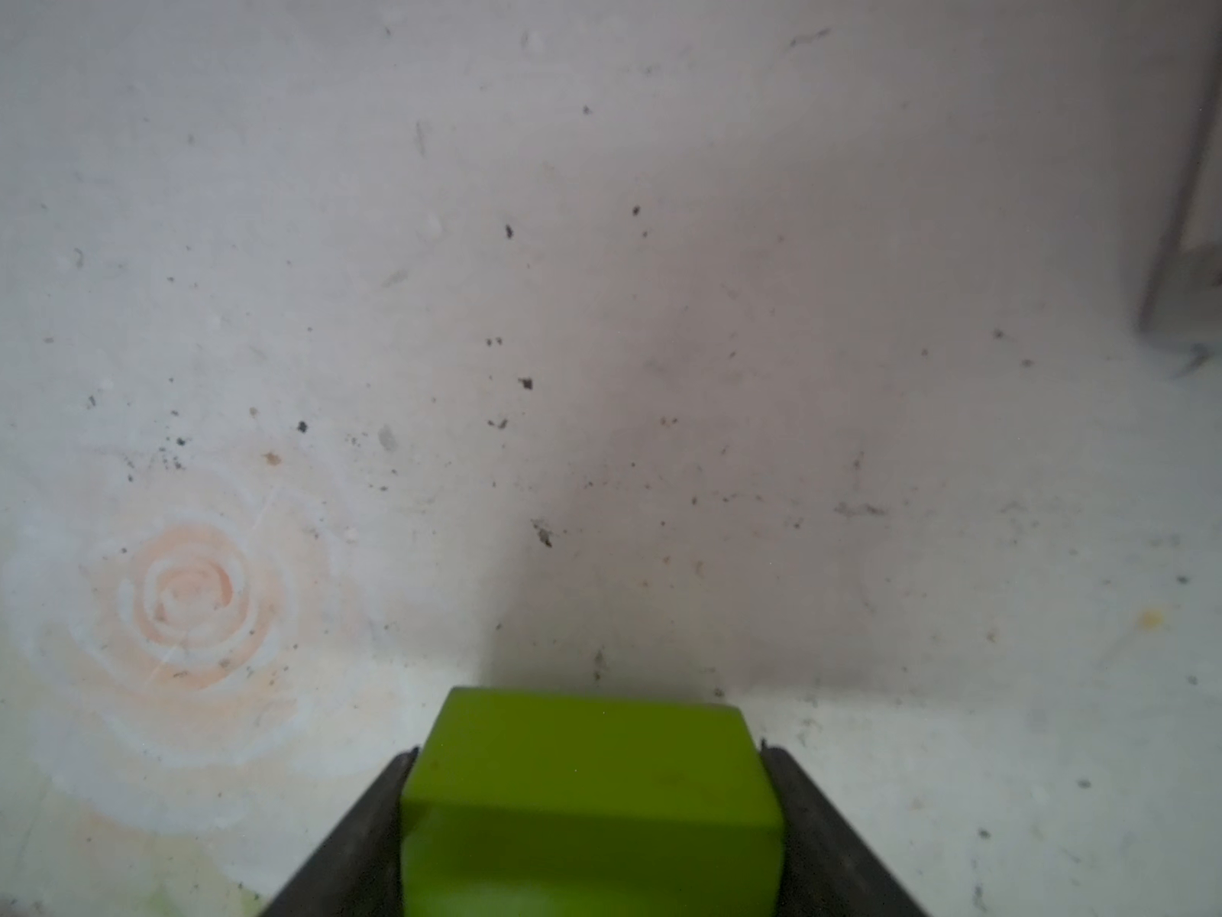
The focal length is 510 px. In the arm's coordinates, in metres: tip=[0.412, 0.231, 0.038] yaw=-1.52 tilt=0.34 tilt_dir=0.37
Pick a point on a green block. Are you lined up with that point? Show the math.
Green block: at (570, 804)
Spot straight below the gripper: (584, 777)
Gap right in the picture ≈ -0.001 m
Gap up in the picture ≈ 0.005 m, after correcting for the viewing angle (in raw pixels, the point is below the landing spot)
Picture right, in the arm's axes = (cos(yaw), sin(yaw)) = (cos(-1.52), sin(-1.52)) = (0.051, -0.999)
Picture up, in the arm's axes = (-sin(yaw), cos(yaw)) = (0.999, 0.051)
Move = gap right × picture right + gap up × picture up = -0.001 × (0.051, -0.999) + 0.005 × (0.999, 0.051) = (0.005, 0.001) m
Goal = tip + move = (0.412, 0.231) + (0.005, 0.001) = (0.417, 0.232) m
Distance to move = √(0.005² + 0.001²) = 0.005 m
Lined up (within 0.02 m)? 0.005 < 0.02, so yes
